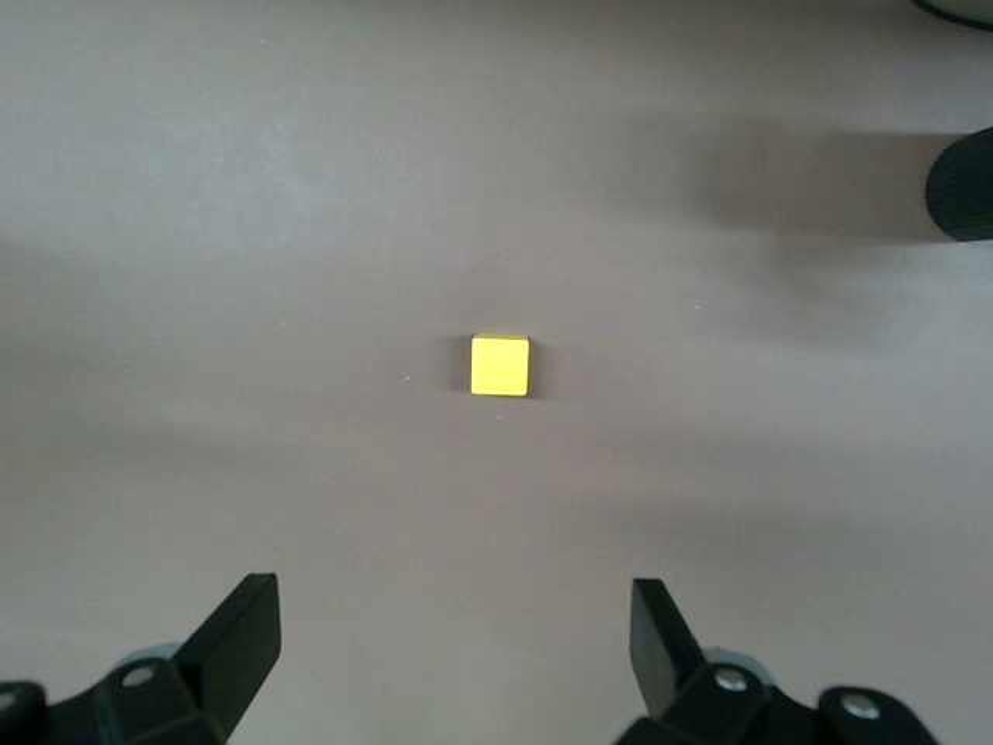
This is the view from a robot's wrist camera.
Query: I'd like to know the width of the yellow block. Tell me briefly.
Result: roughly 5.0 centimetres
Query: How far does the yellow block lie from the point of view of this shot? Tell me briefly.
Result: The camera is 53.6 centimetres from the yellow block.
